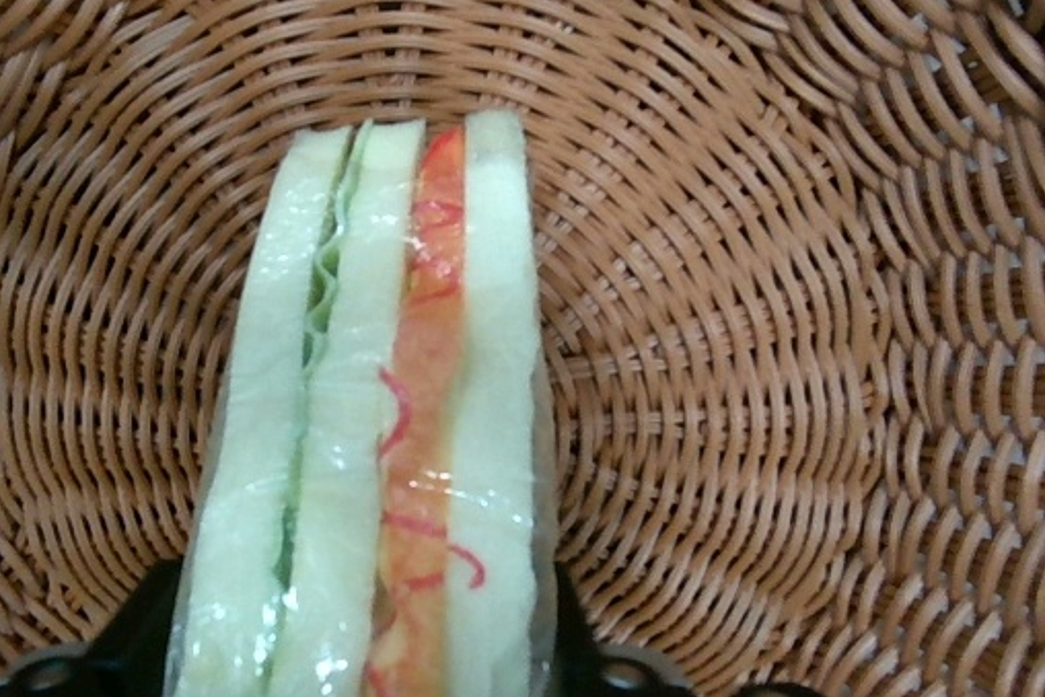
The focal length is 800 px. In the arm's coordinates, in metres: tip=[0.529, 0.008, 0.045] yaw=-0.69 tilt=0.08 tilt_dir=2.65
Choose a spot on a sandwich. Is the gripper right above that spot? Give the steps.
Sandwich: pixel (381, 428)
Going straight down, the gripper lands at: (385, 525)
Error right in the picture ≈ 0.009 m
Error up in the picture ≈ 0.046 m
Picture right, in the arm's axes = (cos(yaw), sin(yaw)) = (cos(-0.69), sin(-0.69)) = (0.771, -0.637)
Picture up, in the arm's axes = (-sin(yaw), cos(yaw)) = (0.637, 0.771)
Move = error right × picture right + error up × picture up = 0.009 × (0.771, -0.637) + 0.046 × (0.637, 0.771) = (0.036, 0.030) m
Goal = tip + move = (0.529, 0.008) + (0.036, 0.030) = (0.565, 0.038) m
Length of the move = √(0.036² + 0.030²) = 0.047 m
Lined up (within 0.02 m)? 0.047 ≥ 0.02, so no
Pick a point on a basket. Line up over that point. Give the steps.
Basket: pixel (11, 243)
Going straight down, the gripper lands at: (385, 525)
Error right in the picture ≈ -0.089 m
Error up in the picture ≈ 0.069 m
Picture right, in the arm's axes = (cos(yaw), sin(yaw)) = (cos(-0.69), sin(-0.69)) = (0.771, -0.637)
Picture up, in the arm's axes = (-sin(yaw), cos(yaw)) = (0.637, 0.771)
Move = error right × picture right + error up × picture up = -0.089 × (0.771, -0.637) + 0.069 × (0.637, 0.771) = (-0.025, 0.110) m
Goal = tip + move = (0.529, 0.008) + (-0.025, 0.110) = (0.504, 0.118) m
Length of the move = √((-0.025)² + 0.110²) = 0.113 m
Lined up before moving (within 0.02 m)? 0.113 ≥ 0.02, so no
